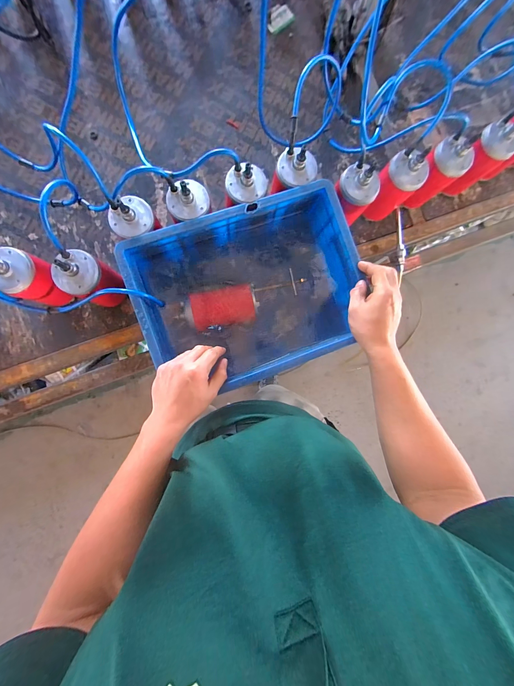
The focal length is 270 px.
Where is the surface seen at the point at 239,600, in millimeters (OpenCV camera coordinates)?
(-12, 175, 183)

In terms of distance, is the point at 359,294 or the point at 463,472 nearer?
the point at 463,472

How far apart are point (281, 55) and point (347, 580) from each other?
93.6 cm

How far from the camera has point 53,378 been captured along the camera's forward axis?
3.400 ft

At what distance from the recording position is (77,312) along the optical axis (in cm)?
56.9

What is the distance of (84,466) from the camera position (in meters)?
1.280

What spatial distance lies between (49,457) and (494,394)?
7.599 feet

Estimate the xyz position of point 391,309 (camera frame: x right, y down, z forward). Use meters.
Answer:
(0.211, -0.053, 0.422)

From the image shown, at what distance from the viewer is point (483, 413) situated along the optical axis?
1.446 m

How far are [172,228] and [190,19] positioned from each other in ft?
1.808

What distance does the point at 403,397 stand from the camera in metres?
0.399

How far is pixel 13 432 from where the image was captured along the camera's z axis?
1223 mm

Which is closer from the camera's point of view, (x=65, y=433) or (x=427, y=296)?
(x=65, y=433)

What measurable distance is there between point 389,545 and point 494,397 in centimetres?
175.9

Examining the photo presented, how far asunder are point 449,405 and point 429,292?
61.5 centimetres

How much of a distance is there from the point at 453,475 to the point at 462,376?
140.8 cm

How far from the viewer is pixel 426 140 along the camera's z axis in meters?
0.664

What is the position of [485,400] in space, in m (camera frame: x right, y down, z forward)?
(1.240, 0.314, 1.456)

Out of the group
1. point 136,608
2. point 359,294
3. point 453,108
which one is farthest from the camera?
point 453,108

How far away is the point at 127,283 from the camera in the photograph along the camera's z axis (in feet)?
1.476

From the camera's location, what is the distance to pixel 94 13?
57.8 centimetres

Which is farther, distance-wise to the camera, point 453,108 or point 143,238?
point 453,108

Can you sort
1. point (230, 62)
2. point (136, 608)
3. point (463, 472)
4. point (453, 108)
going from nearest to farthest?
point (136, 608) → point (463, 472) → point (230, 62) → point (453, 108)
